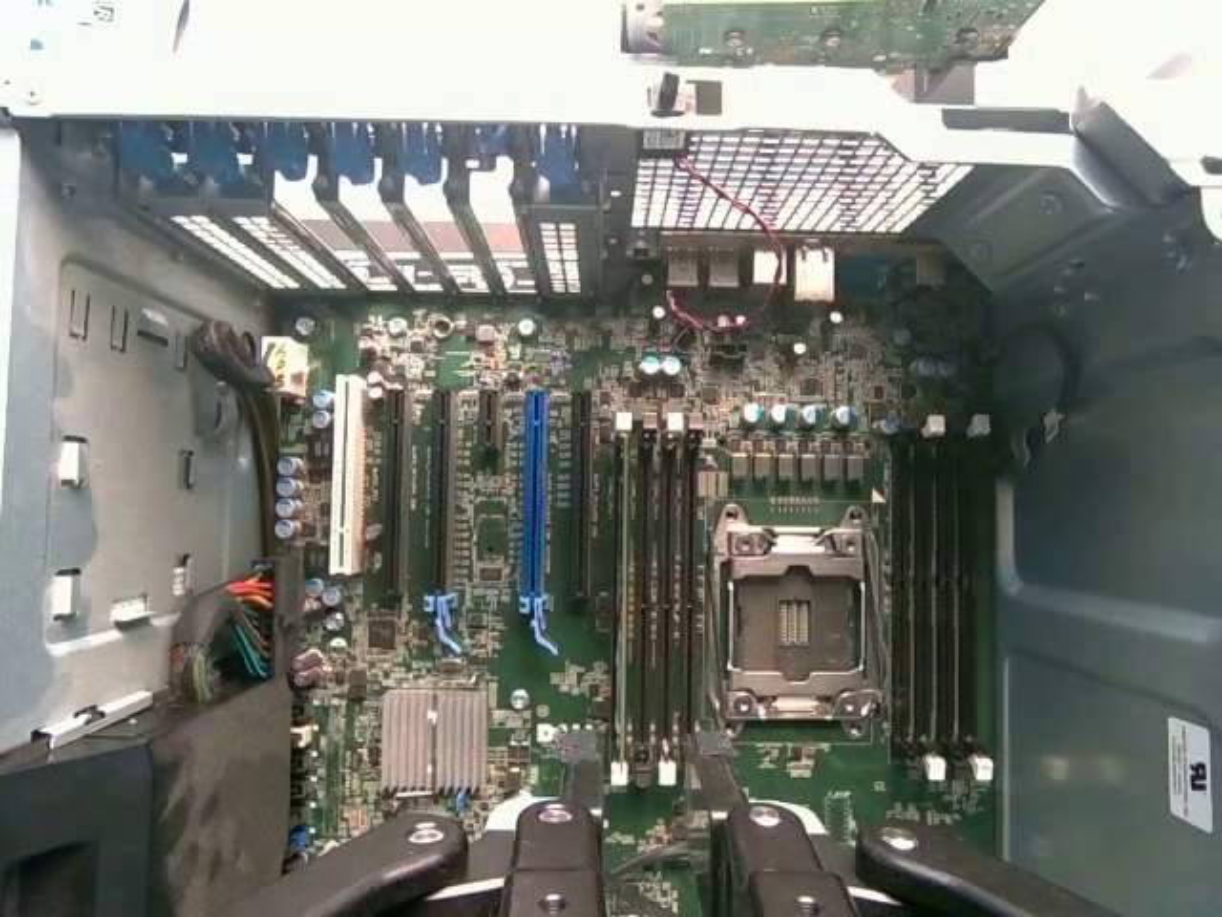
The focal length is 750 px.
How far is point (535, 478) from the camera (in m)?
0.332
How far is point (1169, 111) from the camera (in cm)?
20.0
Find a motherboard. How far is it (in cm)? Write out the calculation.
Pixel: (617, 524)
Endpoints: (306, 575), (991, 550)
Span in the image = √((991 - 306)² + (575 - 550)²) = 685 px
Real span ≈ 30.8 cm
Distance from the camera = focal length · real span / span in the image = 750 · 30.8 / 685 = 33.7 cm
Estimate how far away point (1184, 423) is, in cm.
23.6
